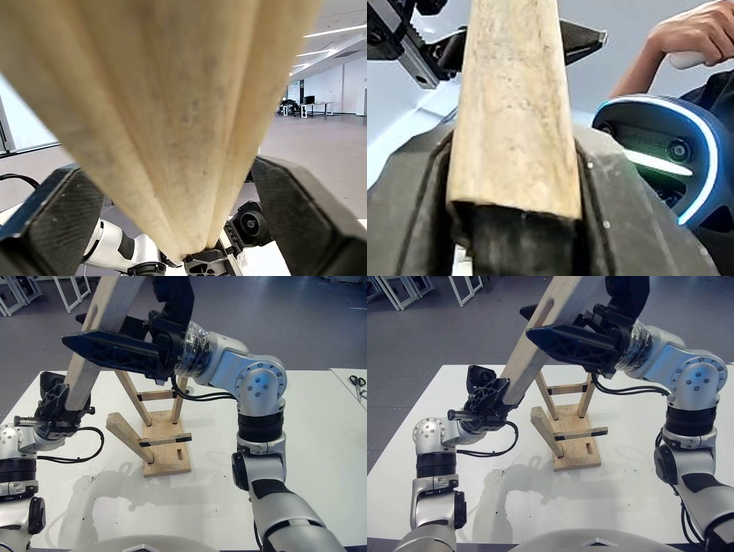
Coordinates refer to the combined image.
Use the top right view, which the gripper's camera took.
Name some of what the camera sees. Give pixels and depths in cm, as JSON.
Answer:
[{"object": "leg", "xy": [508, 43], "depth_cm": 8.8}]

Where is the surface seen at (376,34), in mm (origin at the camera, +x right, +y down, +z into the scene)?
(-87, -52, 187)

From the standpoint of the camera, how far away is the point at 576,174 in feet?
0.228

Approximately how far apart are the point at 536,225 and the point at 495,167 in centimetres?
1.2

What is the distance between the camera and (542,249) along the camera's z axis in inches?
2.51

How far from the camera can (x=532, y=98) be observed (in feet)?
0.257

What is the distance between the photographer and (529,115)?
7.5 cm

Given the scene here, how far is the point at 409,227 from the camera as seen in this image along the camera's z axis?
0.192 ft

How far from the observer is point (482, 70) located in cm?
8.2

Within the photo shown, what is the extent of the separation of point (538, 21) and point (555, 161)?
40 millimetres

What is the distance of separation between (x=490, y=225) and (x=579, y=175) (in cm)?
1.8

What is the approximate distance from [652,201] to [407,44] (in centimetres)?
17.6

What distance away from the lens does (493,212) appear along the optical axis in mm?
66

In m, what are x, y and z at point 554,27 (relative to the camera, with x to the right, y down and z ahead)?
(0.001, -0.026, 0.093)

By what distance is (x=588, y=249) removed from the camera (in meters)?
0.062

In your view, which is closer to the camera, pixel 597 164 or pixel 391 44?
pixel 597 164

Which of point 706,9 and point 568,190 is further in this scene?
point 706,9

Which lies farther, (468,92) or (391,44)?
(391,44)
